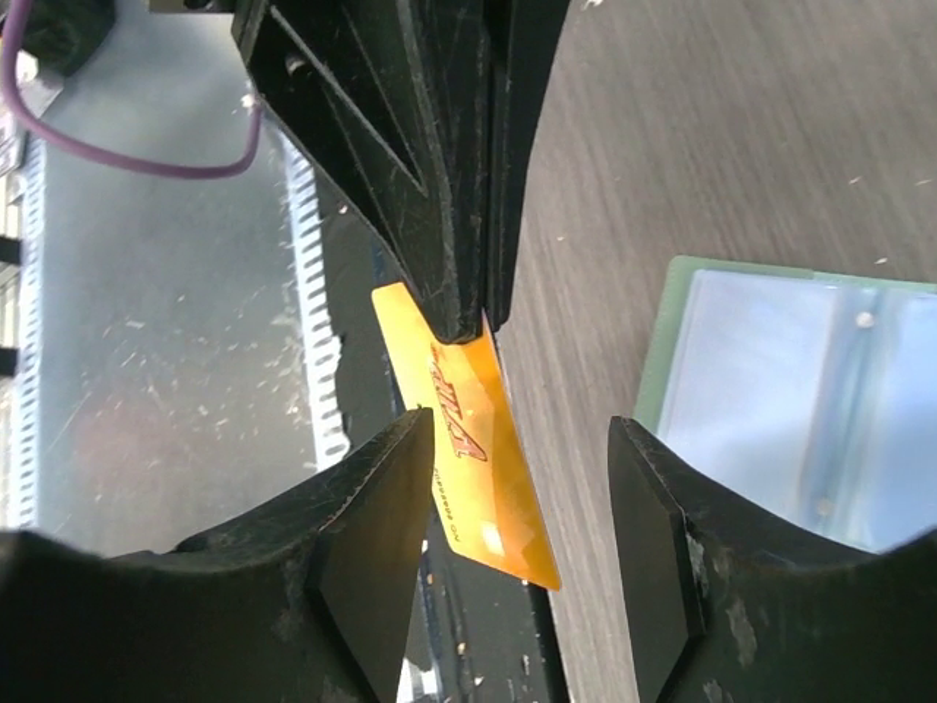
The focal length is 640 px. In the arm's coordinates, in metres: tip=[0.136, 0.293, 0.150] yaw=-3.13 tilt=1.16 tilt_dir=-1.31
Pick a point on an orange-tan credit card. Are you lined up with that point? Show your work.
Orange-tan credit card: at (448, 374)
Where the gripper would land, going straight down: (517, 425)
Error right in the picture ≈ -0.017 m
Error up in the picture ≈ 0.013 m
Picture right, in the arm's axes = (cos(yaw), sin(yaw)) = (cos(-3.13), sin(-3.13)) = (-1.000, -0.012)
Picture up, in the arm's axes = (-sin(yaw), cos(yaw)) = (0.012, -1.000)
Move = error right · picture right + error up · picture up = -0.017 · (-1.000, -0.012) + 0.013 · (0.012, -1.000) = (0.017, -0.013) m
Target = tip + move = (0.136, 0.293) + (0.017, -0.013) = (0.153, 0.280) m
Distance to move = √(0.017² + (-0.013)²) = 0.021 m
Lined up (within 0.02 m)? 0.021 ≥ 0.02, so no
